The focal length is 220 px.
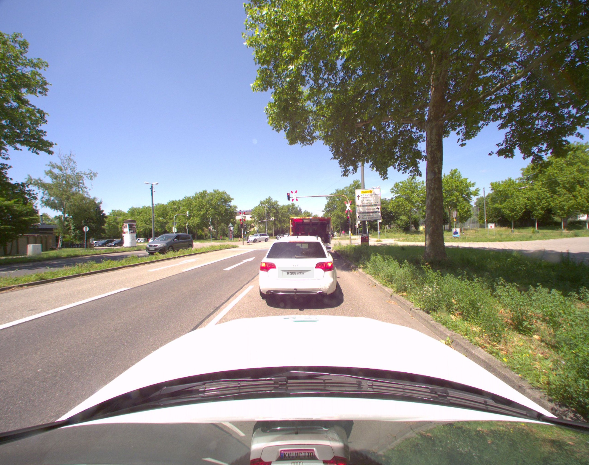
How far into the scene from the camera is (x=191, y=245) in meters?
21.9

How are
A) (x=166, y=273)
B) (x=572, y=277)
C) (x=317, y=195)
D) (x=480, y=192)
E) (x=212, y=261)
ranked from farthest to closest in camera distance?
(x=480, y=192) > (x=317, y=195) > (x=212, y=261) > (x=166, y=273) > (x=572, y=277)

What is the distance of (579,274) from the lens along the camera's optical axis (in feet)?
16.9

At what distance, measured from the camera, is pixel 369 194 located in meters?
18.2

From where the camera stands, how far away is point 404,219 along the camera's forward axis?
5880 centimetres

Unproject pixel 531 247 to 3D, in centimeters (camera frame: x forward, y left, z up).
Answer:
(1451, -1582, -96)

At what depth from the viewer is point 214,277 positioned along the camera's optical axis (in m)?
7.74

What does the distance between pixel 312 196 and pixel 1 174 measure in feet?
72.7

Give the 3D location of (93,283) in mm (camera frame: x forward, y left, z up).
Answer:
(7292, 6503, -1638)

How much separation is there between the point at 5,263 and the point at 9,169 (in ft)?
17.5

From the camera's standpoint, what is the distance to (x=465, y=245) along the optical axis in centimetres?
1796

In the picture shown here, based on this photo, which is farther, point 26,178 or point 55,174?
point 55,174

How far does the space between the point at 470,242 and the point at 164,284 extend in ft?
77.0

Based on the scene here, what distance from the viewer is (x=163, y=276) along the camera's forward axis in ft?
26.8

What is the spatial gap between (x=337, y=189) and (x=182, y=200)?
172 ft

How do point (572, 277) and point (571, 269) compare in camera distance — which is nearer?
point (572, 277)

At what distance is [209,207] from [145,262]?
60.3m

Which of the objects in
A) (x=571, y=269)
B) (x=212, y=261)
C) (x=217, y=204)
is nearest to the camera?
(x=571, y=269)

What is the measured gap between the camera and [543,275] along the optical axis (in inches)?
216

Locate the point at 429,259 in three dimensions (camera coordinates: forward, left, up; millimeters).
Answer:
(7659, -4714, -936)

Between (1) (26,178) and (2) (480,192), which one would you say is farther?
(2) (480,192)

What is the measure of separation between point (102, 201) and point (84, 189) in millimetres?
3981

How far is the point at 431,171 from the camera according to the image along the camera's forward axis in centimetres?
768
